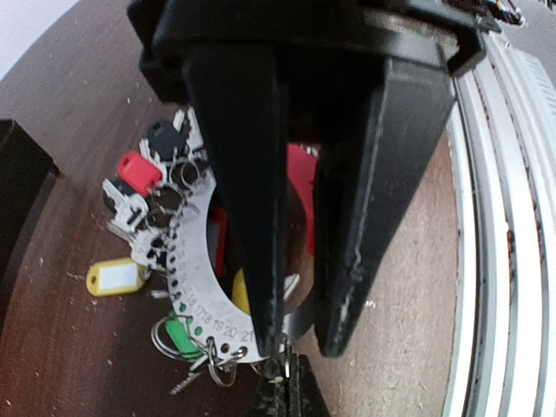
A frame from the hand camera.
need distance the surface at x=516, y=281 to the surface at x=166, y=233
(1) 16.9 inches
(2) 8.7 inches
(2)
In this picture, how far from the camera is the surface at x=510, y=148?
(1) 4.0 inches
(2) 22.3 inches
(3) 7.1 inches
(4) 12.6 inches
(3)
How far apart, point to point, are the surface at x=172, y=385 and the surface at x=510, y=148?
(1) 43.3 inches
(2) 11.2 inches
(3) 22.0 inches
(2)
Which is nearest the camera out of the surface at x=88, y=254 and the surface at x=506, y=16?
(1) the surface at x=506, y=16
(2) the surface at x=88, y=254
(2)
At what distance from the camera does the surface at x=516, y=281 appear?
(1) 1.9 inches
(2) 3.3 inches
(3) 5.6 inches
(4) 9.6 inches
(3)
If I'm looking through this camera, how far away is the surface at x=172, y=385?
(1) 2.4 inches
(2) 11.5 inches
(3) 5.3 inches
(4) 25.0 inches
(3)
